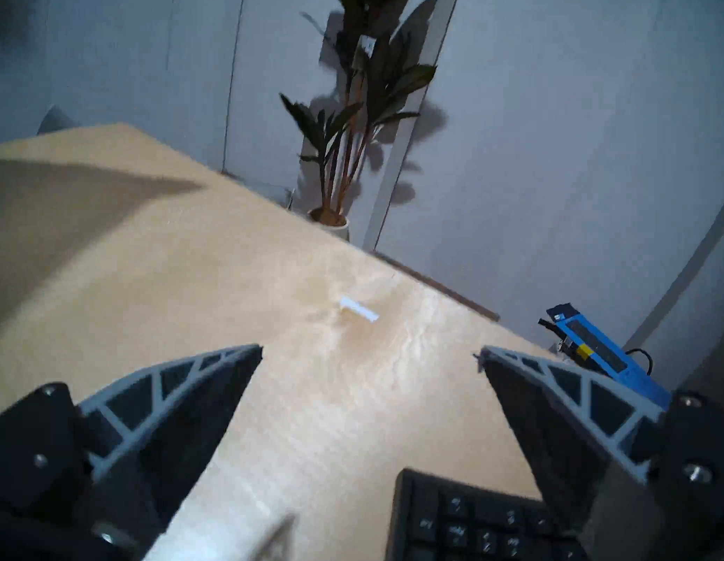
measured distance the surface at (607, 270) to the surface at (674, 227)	300 mm
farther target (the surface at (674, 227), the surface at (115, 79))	the surface at (115, 79)
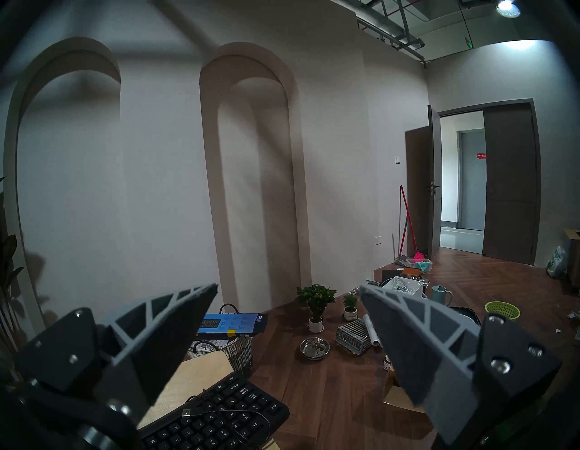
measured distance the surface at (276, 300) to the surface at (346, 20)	2902 mm
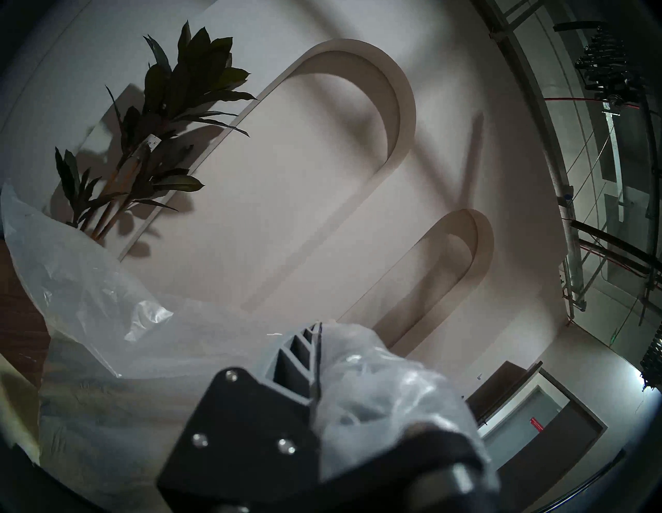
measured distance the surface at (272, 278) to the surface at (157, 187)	848 mm
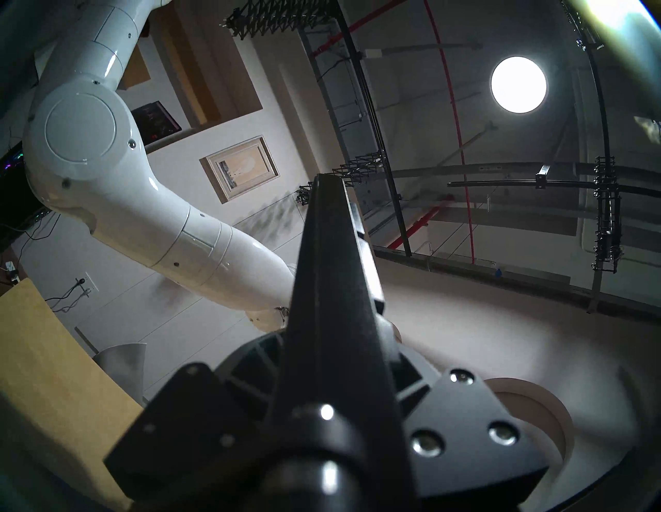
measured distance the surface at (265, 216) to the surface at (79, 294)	1638 mm
